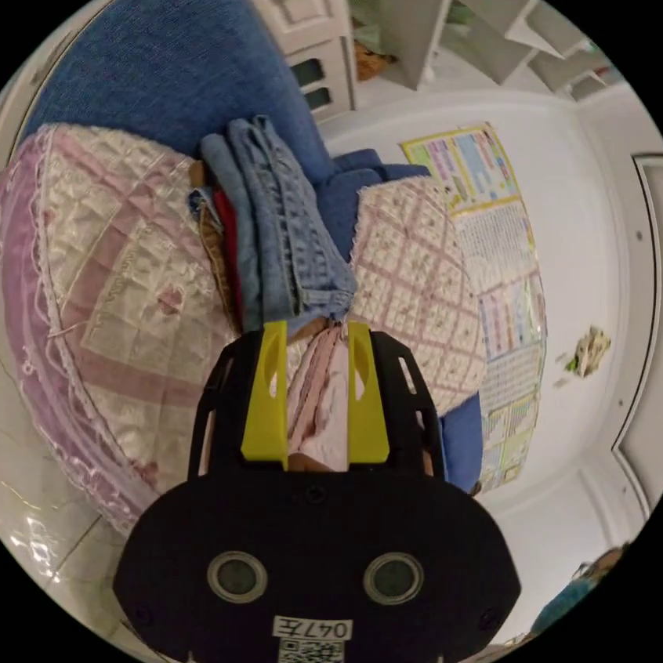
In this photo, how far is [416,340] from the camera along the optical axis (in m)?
2.261

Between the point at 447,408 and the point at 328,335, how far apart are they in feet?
6.416

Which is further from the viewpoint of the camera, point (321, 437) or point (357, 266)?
point (357, 266)

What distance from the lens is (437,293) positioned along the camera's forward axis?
87.80 inches

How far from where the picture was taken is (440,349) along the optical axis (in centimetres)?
233.3

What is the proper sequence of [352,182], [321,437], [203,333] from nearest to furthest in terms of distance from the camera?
[203,333] → [321,437] → [352,182]

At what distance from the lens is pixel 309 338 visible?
1.631 metres

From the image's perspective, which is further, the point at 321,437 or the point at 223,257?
the point at 321,437

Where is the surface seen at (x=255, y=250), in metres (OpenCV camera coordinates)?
(-0.314, -0.333, 0.829)

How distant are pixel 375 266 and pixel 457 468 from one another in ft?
10.969

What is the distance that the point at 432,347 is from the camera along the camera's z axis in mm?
2311

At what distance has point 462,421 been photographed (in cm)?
271.7

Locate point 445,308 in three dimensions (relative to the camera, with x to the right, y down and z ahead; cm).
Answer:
(128.7, -25.3, 227.3)

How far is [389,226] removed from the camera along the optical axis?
6.631 ft

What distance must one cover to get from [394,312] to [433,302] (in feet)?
1.614

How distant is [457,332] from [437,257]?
0.900 meters

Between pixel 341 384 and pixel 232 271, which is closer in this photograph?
pixel 232 271

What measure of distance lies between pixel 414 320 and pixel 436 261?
71.1cm

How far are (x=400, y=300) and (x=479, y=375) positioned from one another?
1620mm

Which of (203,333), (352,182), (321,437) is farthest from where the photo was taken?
(352,182)

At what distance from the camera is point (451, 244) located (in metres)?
2.198

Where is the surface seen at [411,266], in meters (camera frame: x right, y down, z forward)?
(0.830, -0.672, 2.129)

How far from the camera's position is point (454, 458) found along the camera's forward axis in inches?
109.07
